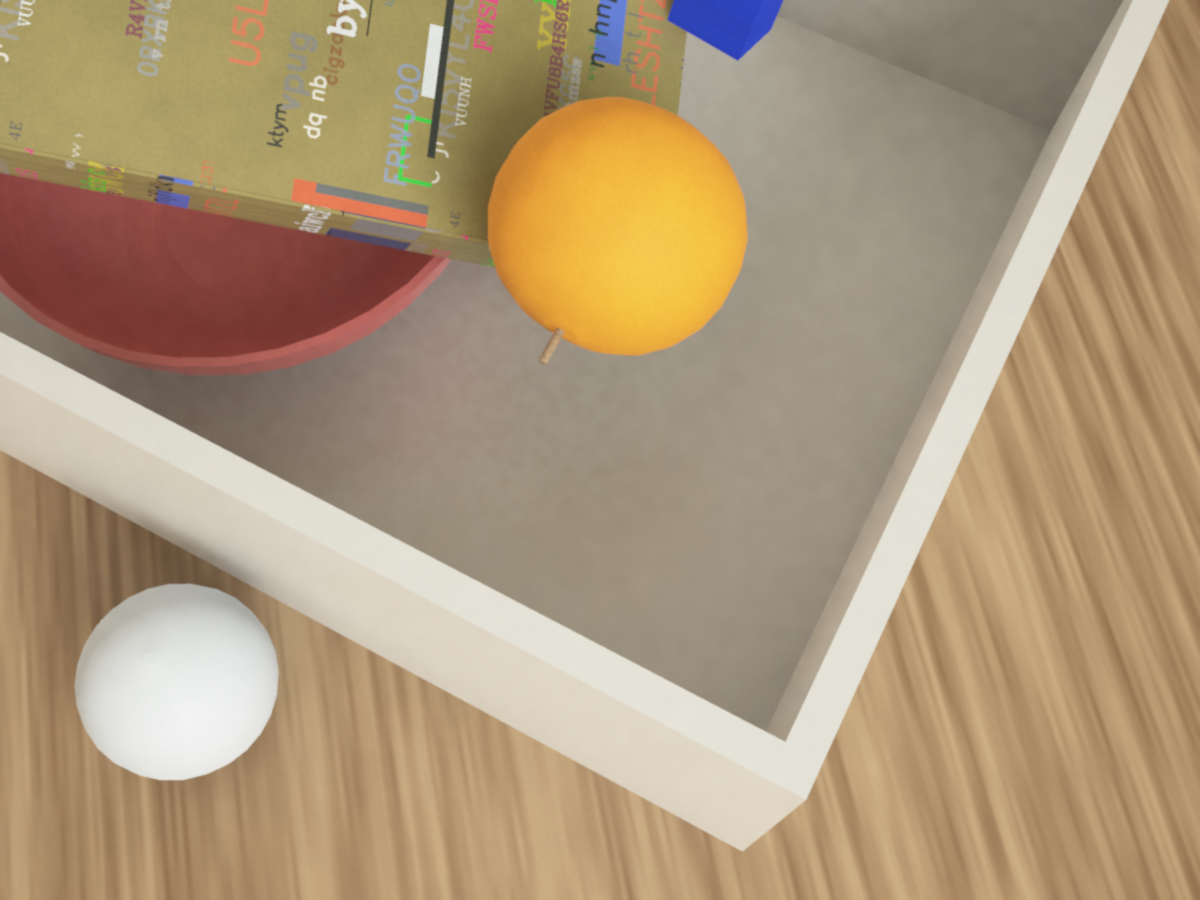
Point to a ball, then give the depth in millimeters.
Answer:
(176, 681), 353 millimeters

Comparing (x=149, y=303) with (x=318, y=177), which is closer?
(x=318, y=177)

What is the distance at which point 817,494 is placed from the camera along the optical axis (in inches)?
17.00

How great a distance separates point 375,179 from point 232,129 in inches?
1.57

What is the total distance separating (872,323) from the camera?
1.498 feet

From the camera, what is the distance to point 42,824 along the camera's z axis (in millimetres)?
391

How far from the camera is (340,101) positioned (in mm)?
359

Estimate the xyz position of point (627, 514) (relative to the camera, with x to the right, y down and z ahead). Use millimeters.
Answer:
(9, 21, 428)

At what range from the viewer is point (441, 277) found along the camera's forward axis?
0.46 meters

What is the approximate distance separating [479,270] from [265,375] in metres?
0.08

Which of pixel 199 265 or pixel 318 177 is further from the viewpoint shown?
pixel 199 265

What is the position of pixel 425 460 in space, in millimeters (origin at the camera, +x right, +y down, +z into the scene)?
(-59, 4, 435)

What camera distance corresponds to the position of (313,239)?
1.516 feet

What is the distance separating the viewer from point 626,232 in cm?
31.4

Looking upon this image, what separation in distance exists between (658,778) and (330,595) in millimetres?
103

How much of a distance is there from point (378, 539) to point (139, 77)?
0.14m

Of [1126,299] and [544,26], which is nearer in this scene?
[544,26]

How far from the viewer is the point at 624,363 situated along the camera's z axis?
1.474 feet
